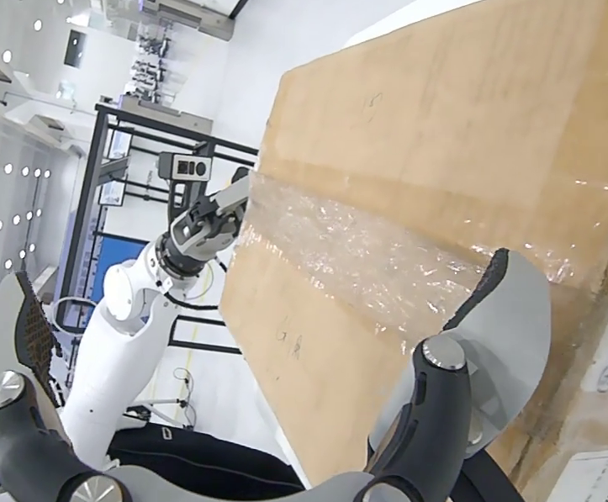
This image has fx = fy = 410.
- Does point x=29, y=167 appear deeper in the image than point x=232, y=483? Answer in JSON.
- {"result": true}
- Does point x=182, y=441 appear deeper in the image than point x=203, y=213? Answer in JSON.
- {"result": true}
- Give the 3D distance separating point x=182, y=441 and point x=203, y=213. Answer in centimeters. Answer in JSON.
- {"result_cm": 66.2}
